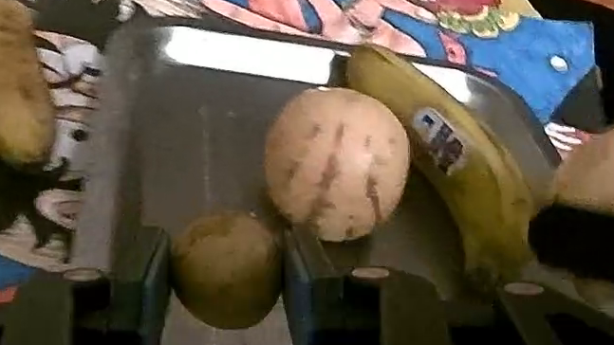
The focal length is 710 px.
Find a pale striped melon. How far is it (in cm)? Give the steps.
Pixel: (336, 162)
Edges: (268, 131), (402, 195)
Span in the image = sqrt((402 - 268)**2 + (195 - 131)**2) = 148 px
Real span ~ 5.2 cm
Depth = focal length * real span / span in the image = 710 * 5.2 / 148 = 24.9 cm
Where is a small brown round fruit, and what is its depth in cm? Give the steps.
Pixel: (226, 267)
Edges: (226, 211), (226, 329)
Span in the image = 329 - 211 = 118 px
Real span ~ 2.3 cm
Depth = focal length * real span / span in the image = 710 * 2.3 / 118 = 13.8 cm
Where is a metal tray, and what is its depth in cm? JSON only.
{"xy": [200, 70], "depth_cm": 32.5}
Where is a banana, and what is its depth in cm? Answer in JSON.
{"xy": [456, 157], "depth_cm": 26.6}
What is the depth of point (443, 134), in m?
0.275
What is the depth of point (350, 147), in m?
0.230
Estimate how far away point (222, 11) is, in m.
0.372
